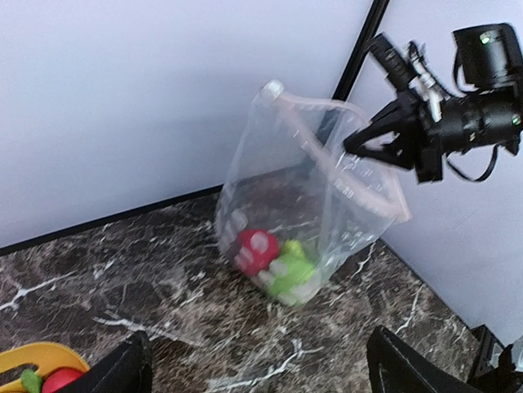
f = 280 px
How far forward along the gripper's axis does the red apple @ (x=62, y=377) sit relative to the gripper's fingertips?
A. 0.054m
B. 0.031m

A.

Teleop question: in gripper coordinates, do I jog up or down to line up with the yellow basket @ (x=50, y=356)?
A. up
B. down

B.

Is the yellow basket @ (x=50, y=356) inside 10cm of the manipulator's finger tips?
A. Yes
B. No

B.

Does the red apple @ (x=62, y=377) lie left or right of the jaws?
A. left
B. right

A.

